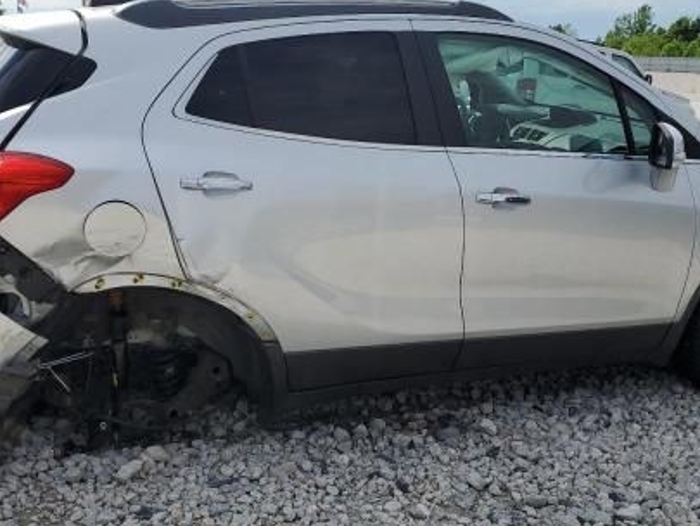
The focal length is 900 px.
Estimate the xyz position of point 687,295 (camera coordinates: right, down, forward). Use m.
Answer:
(1.52, 0.14, 4.05)

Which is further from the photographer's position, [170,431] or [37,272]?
[170,431]

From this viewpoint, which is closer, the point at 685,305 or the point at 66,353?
the point at 66,353

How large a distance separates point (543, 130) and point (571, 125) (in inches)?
6.0

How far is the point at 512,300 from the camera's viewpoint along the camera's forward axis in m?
3.69

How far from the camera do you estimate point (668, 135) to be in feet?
12.4

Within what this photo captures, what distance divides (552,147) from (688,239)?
774 millimetres

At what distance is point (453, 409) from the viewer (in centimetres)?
412

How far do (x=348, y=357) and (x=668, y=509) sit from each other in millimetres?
1313

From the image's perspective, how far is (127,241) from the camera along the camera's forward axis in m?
3.09

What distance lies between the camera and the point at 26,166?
297cm

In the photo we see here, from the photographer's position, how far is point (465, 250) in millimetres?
3539

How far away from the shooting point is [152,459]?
355cm

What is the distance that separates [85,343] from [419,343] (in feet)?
4.18

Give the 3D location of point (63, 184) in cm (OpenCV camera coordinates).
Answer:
(-95, -26, 300)

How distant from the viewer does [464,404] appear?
417cm

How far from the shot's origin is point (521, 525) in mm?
3187

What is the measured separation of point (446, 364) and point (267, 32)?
1.49m

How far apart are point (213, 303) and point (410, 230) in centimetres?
79

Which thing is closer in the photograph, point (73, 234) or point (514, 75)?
point (73, 234)

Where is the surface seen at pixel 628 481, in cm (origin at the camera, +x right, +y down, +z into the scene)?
(109, 86, 350)
